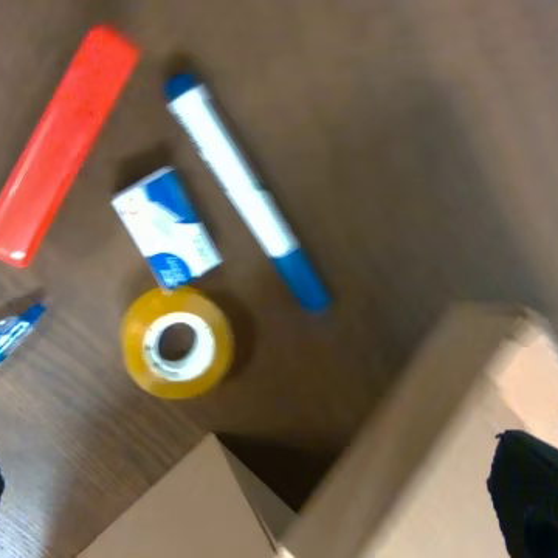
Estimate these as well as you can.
(1) Compute the x-y correction (gripper frame, no approach) needed to point the gripper at the blue pen seen at 191,103. Tell me briefly.
Solution: Move 2.8 cm left and 4.4 cm up.
(2) hmm, the box seen at 152,206... left of my hand or right? Tell me briefly.
Solution: Left!
(3) Robot, how far are your fingertips from the blue cap seen at 293,265? Tell me briefly.
Solution: The blue cap seen at 293,265 is 18.0 cm away.
(4) Compared with the jaws, is the yellow tape roll on the left or the right? Tell me briefly.
Solution: Left, that's it.
